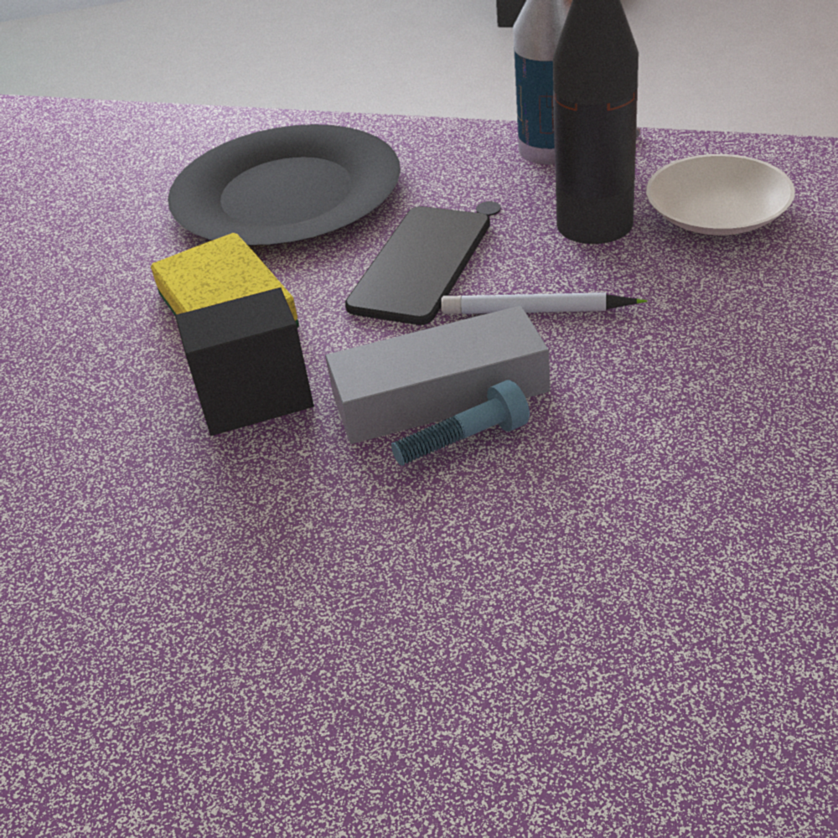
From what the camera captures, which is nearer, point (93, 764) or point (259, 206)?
point (93, 764)

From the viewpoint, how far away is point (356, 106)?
3123 millimetres

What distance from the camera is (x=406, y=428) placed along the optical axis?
713mm

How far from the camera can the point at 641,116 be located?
2910 mm

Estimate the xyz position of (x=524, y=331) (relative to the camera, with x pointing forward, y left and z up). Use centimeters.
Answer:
(72.0, -6.8, 5.7)

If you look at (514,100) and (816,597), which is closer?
(816,597)

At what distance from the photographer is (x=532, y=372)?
712mm

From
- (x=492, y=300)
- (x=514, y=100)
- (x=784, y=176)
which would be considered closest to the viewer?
(x=492, y=300)

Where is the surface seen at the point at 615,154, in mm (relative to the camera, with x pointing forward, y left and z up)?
(802, -142, 191)

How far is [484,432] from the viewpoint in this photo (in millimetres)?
704

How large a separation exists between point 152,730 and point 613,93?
1.686ft

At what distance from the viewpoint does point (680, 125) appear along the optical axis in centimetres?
285.2

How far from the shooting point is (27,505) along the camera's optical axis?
2.287ft

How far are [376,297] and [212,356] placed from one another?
16.5 cm

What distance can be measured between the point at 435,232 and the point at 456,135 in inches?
6.87

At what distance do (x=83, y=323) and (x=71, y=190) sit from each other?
21.5cm

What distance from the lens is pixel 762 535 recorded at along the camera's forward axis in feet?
2.030
